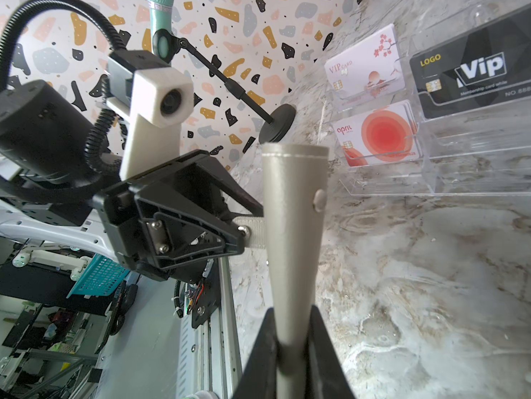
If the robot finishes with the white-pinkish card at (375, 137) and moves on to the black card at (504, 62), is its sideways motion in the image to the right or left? Right
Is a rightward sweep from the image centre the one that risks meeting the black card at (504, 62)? Yes
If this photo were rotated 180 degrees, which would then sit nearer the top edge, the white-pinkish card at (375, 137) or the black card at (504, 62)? The white-pinkish card
